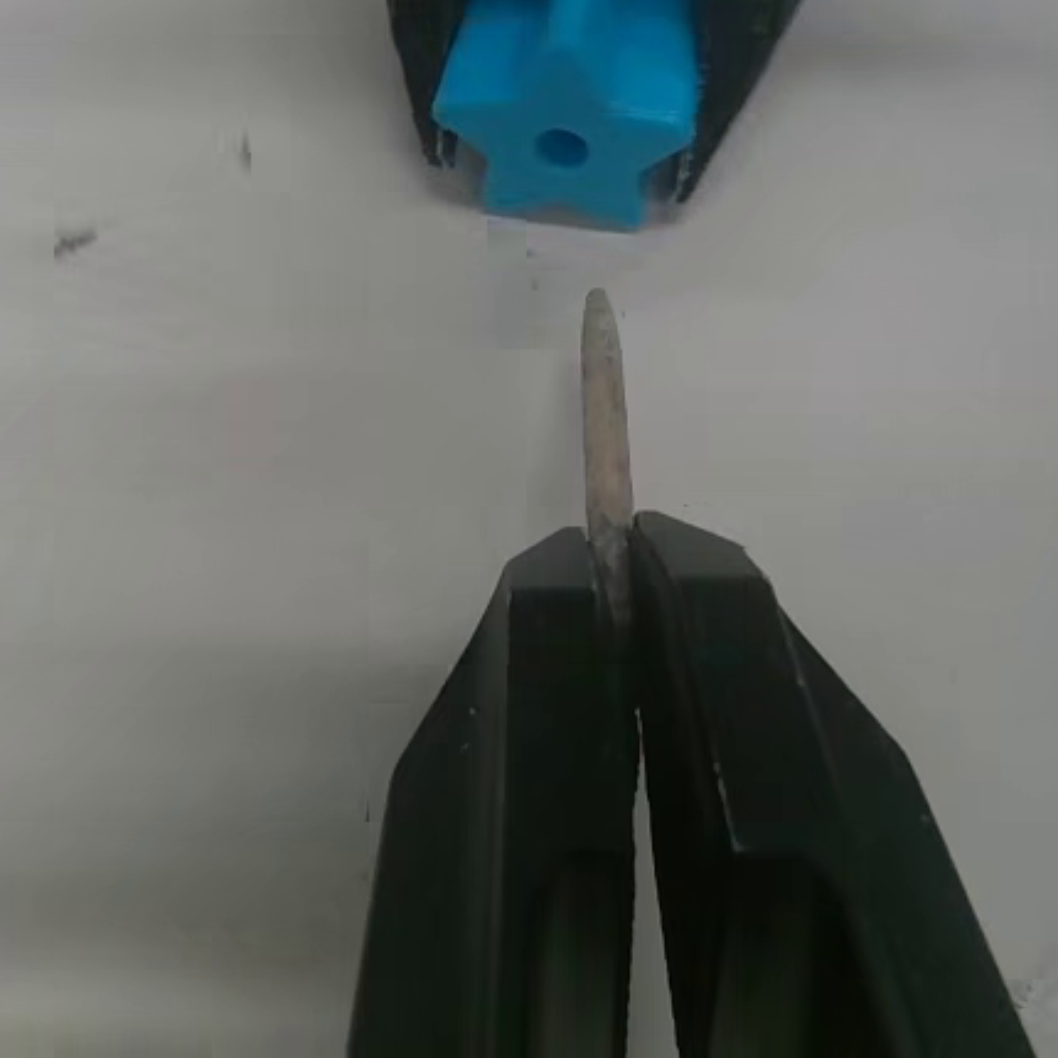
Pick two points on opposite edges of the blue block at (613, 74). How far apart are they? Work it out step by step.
Physical span ~ 3.3 cm
Endpoints: (462, 24), (698, 103)
Span in the image = sqrt((698 - 462)**2 + (103 - 24)**2) = 249 px
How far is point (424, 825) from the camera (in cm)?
6.3
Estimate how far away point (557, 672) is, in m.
0.068
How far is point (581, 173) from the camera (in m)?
0.132
